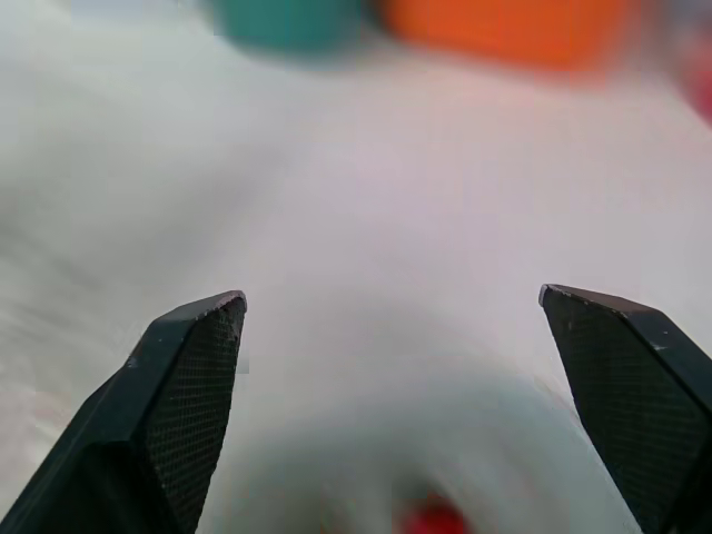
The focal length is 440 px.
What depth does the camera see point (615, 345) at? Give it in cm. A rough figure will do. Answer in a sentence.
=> Relative to the camera, point (615, 345) sits at a depth of 7 cm.
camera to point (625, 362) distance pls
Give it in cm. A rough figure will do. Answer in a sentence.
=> Point (625, 362) lies at roughly 7 cm from the camera.
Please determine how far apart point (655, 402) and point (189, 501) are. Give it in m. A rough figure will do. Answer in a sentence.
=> The distance from point (655, 402) to point (189, 501) is 0.07 m.
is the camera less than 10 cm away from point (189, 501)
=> Yes
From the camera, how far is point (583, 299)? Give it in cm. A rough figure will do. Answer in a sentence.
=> The distance from the camera to point (583, 299) is 8 cm.
